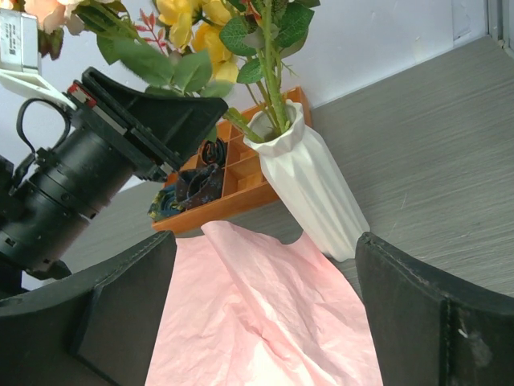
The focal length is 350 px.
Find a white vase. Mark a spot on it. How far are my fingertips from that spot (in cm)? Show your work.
Where the fingertips would meet: pixel (262, 239), depth ≈ 14.9 cm
White vase: pixel (300, 170), depth ≈ 36.9 cm
Ahead = object depth - fingertip depth = 36.9 - 14.9 = 22.0 cm
Right of the fingertips ≈ 3.6 cm
Down from the fingertips ≈ -4.6 cm
Total distance = √(ahead² + right² + down²) = √(22.0² + 3.6² + (-4.6)²) = 22.8 cm
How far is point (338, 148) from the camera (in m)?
0.645
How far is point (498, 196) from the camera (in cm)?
44.8
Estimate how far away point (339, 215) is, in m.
0.427
